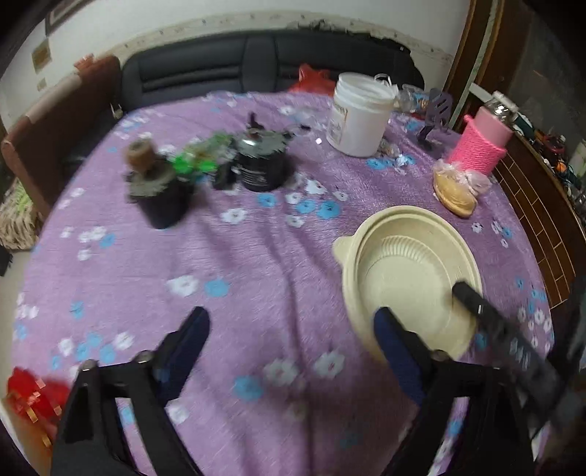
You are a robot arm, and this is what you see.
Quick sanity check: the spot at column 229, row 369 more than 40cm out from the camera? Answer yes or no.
no
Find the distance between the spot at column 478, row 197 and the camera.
It's roughly 28.6cm from the lens.
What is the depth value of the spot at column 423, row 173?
It's 30.6cm away.
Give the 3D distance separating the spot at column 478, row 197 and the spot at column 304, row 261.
The distance is about 33.8cm.
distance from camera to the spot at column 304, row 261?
Roughly 21.1cm.
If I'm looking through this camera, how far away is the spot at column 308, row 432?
Around 13.6cm.
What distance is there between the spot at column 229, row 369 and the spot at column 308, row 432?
approx 8.5cm
